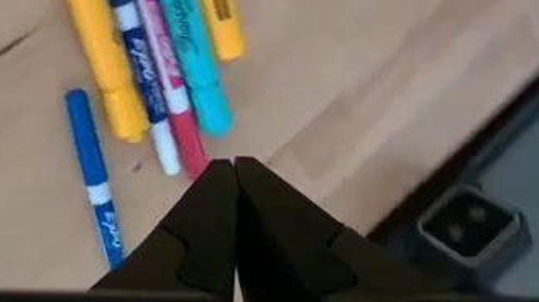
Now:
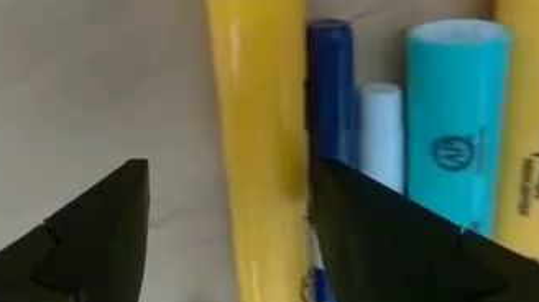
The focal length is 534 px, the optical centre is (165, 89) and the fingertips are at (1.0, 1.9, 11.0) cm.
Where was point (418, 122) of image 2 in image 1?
out of view
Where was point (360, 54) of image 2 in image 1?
out of view
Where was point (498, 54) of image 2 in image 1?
out of view
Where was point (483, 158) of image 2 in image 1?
out of view
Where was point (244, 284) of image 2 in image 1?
[87, 46]
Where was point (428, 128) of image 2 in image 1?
out of view
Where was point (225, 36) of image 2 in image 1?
out of view
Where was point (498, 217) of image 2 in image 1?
out of view
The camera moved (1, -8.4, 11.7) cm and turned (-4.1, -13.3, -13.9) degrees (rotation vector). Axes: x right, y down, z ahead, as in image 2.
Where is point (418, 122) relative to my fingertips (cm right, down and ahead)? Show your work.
In image 1: out of view, so can't triangulate
Depth by eye ≈ 11.0 cm
Right of the camera = (x − centre x) × depth / focal length = (418 − 165) × 11.0 / 534 = 5.2 cm
Down from the camera = (y − centre y) × depth / focal length = (122 − 89) × 11.0 / 534 = 0.7 cm
Offset = (right, down, depth) − fingertips = (5.2, 0.7, 11.0) − (1.0, 1.9, 11.0) = (4.2, -1.2, 0.0) cm
Between the fingers? maybe
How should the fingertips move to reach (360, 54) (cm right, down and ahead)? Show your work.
In image 1: out of view, so can't triangulate
Depth by eye ≈ 11.6 cm
Right of the camera = (x − centre x) × depth / focal length = (360 − 165) × 11.6 / 534 = 4.2 cm
Down from the camera = (y − centre y) × depth / focal length = (54 − 89) × 11.6 / 534 = -0.8 cm
Offset = (right, down, depth) − fingertips = (4.2, -0.8, 11.6) − (1.0, 1.9, 11.0) = (3.2, -2.7, 0.6) cm
Between the fingers? no
